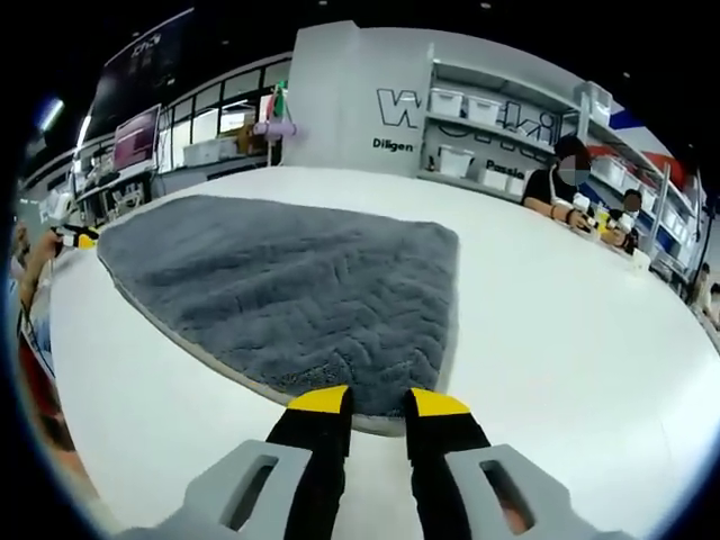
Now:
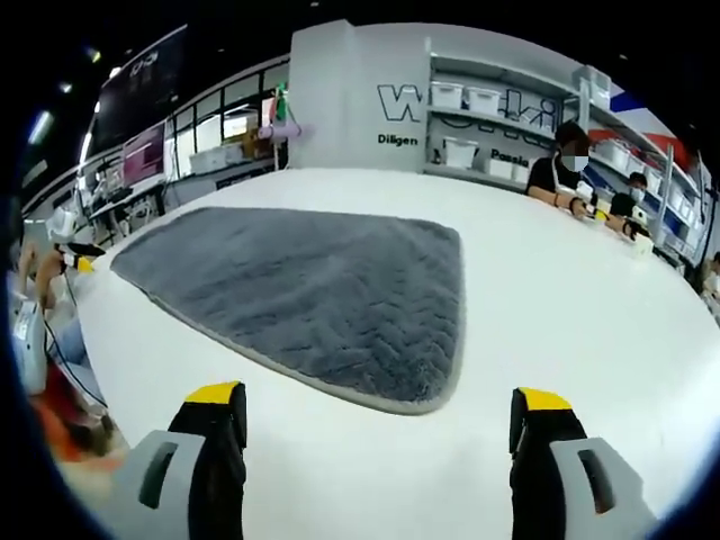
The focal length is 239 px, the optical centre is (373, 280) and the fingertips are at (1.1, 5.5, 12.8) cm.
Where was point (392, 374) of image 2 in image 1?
[360, 383]
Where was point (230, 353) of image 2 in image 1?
[175, 349]
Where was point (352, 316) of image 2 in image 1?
[317, 314]
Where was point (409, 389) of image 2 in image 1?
[380, 402]
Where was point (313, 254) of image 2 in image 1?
[292, 247]
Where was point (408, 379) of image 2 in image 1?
[380, 391]
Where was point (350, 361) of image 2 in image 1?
[308, 366]
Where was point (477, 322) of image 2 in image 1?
[471, 328]
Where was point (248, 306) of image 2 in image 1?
[203, 298]
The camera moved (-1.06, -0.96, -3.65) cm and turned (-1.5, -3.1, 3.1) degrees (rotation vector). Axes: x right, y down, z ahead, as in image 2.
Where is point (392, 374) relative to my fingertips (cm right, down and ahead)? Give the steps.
Same point in image 1: (360, 383)
Lens distortion: too large to triangulate
Depth: about 16.5 cm
Right of the camera: about 1.4 cm
Down from the camera: about 6.9 cm
Offset = (right, down, depth) - fingertips = (1.4, 6.9, 16.5) - (1.1, 5.5, 12.8) = (0.3, 1.4, 3.7) cm
If I closed now, would that point be between the fingertips? no
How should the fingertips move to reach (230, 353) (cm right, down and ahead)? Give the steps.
Same point in image 1: (175, 349)
Lens distortion: too large to triangulate
Depth: about 17.0 cm
Right of the camera: about -12.2 cm
Down from the camera: about 6.3 cm
Offset = (right, down, depth) - fingertips = (-12.2, 6.3, 17.0) - (1.1, 5.5, 12.8) = (-13.3, 0.8, 4.2) cm
If I closed now, would that point be between the fingertips? no
